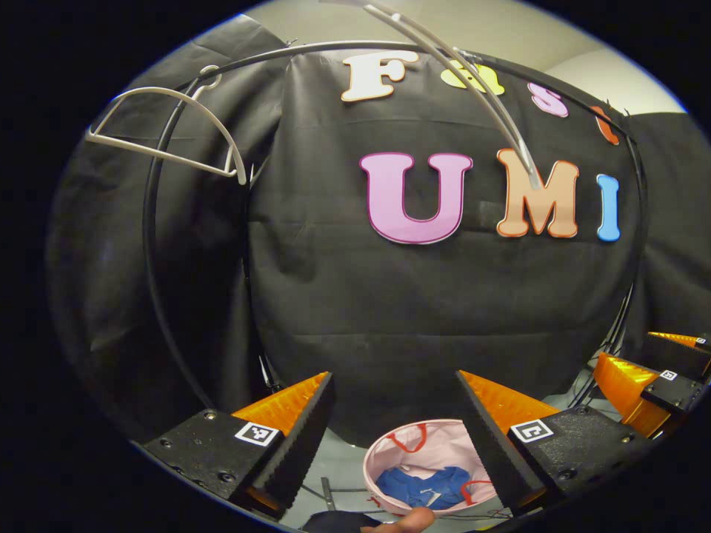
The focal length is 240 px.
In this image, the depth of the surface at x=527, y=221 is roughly 52.1 centimetres.
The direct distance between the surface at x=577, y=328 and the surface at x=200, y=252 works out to 106.8 centimetres.
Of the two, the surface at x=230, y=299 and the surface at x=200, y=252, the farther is the surface at x=230, y=299.
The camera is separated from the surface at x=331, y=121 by 57.1 centimetres.
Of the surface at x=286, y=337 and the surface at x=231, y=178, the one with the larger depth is the surface at x=286, y=337.
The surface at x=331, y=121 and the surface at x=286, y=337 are 73.8 centimetres apart.
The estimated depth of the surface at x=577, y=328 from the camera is 46.5 centimetres.
